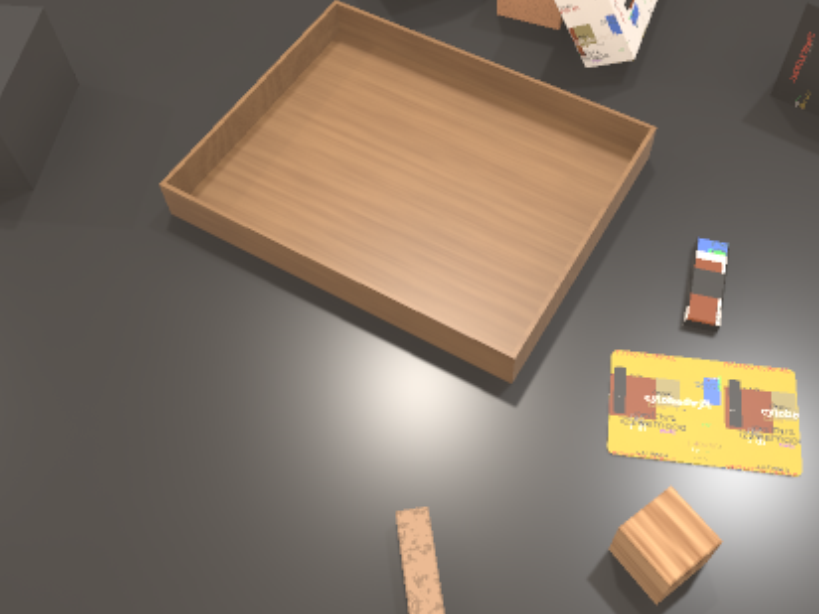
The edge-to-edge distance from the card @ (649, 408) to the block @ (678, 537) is 0.023 m.
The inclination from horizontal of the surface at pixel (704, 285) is 0 degrees.
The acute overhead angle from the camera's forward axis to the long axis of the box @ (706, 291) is 19 degrees.
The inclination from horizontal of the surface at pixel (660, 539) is 0 degrees.
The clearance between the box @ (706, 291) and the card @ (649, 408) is 0.016 m.
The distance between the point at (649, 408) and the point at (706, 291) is 0.069 m.
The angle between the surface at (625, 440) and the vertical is 90 degrees.
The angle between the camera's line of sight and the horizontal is 58 degrees.
